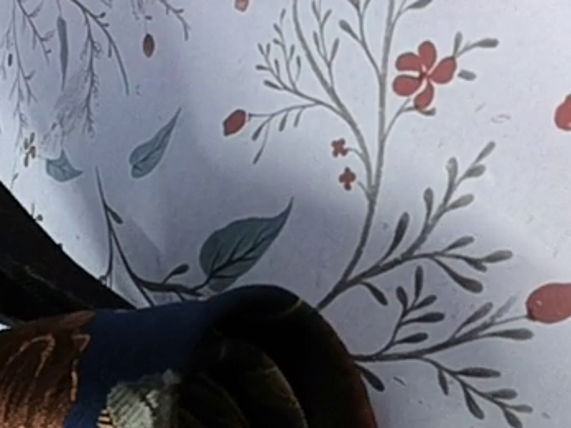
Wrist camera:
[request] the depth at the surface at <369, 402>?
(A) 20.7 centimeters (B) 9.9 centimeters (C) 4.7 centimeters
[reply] (B)
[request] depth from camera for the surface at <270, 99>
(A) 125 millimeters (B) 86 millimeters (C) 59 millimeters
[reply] (A)
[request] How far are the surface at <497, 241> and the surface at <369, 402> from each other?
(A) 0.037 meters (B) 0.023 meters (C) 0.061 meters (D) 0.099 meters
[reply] (A)
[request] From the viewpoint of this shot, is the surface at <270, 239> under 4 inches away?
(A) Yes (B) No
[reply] (B)
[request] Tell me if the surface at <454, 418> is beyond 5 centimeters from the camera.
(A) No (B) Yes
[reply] (B)
